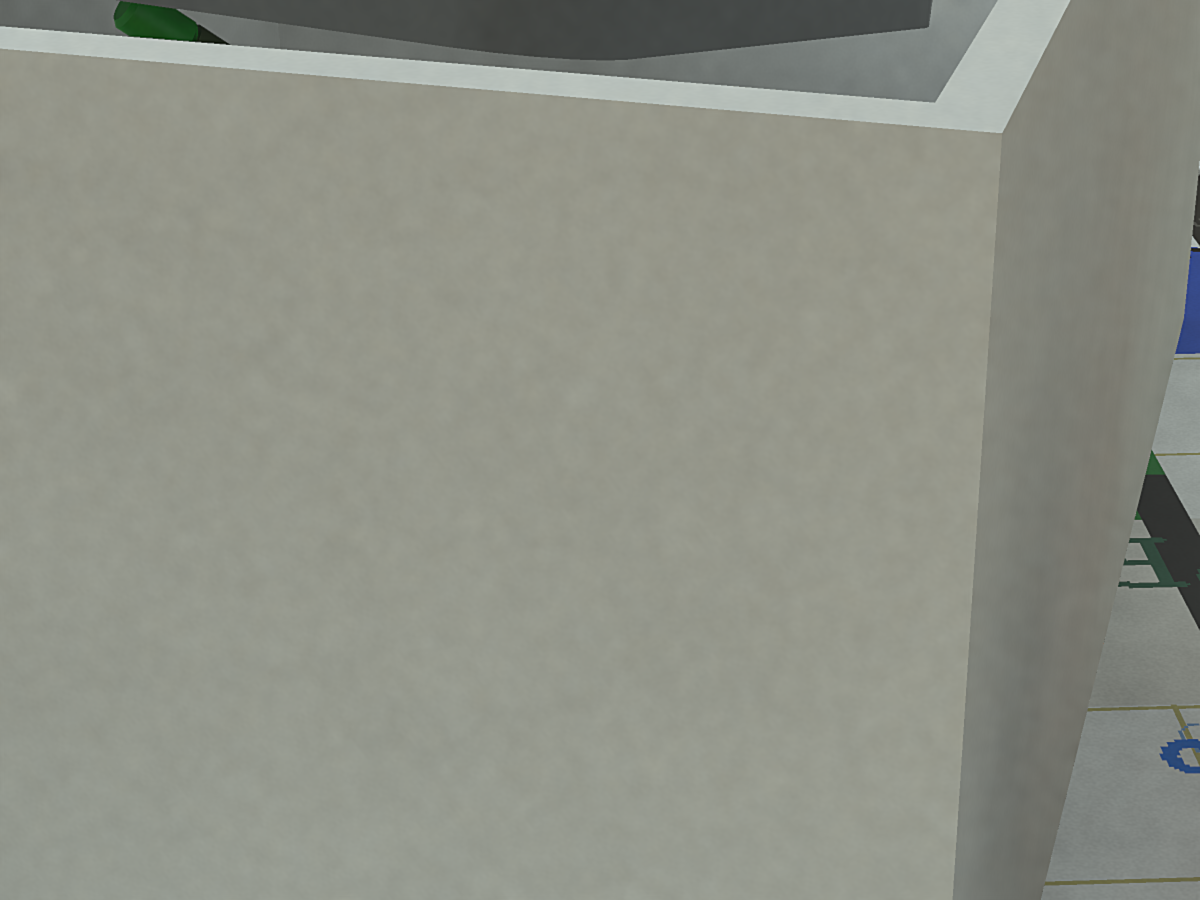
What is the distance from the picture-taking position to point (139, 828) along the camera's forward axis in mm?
318

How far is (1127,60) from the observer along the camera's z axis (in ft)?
1.242

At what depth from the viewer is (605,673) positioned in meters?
0.287

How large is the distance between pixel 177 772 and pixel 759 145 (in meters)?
0.117

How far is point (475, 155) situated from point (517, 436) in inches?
1.31

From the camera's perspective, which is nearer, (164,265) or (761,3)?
(164,265)

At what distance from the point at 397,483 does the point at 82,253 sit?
0.045 meters

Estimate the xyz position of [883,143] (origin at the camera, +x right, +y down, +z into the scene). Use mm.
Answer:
(29, -31, 249)

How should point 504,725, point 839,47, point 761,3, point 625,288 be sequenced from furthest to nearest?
point 839,47
point 761,3
point 504,725
point 625,288

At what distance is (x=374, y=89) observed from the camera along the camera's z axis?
26.4cm

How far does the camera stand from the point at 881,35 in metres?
0.630

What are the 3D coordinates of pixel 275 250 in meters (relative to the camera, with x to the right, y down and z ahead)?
(-0.037, -0.023, 0.276)

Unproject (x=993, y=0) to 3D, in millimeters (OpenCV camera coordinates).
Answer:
(99, -113, 617)

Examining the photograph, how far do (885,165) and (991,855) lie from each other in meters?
0.113

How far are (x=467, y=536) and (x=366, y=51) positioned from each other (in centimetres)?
41.2

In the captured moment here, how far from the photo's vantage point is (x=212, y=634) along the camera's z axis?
0.989 ft

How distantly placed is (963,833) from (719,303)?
72 mm

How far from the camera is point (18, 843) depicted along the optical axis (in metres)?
0.326

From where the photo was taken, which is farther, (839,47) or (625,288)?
(839,47)

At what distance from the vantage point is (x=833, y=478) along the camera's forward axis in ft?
0.876

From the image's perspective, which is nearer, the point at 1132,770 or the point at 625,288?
the point at 625,288

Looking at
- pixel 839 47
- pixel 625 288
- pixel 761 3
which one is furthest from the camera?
pixel 839 47

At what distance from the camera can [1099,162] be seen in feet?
1.159
